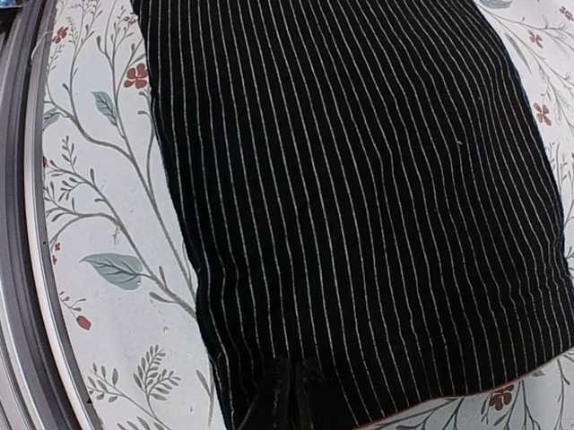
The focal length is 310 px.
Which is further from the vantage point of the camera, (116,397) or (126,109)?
(126,109)

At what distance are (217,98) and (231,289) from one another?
0.257ft

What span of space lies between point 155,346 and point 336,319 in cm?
7.4

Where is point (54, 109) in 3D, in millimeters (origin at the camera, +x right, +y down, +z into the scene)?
(-131, -58, 129)

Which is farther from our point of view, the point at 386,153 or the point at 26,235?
the point at 26,235

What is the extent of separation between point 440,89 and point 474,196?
49mm

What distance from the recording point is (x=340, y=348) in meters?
0.10

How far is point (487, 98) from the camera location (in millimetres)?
112

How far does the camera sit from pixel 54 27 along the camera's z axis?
0.14m

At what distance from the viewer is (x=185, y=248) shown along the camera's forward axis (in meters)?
0.12

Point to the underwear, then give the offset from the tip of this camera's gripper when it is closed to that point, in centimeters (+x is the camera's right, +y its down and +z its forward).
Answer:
[358,178], offset (2.5, -6.5, 1.8)

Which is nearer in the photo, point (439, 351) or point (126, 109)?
point (439, 351)

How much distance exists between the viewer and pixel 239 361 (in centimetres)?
10.6

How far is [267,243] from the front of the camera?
0.11 m

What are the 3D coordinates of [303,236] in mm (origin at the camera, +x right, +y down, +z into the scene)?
(5, 8, 109)

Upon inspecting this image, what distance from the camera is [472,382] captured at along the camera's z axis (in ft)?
0.30

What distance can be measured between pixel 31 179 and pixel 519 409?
299 mm

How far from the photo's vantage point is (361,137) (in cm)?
11.4
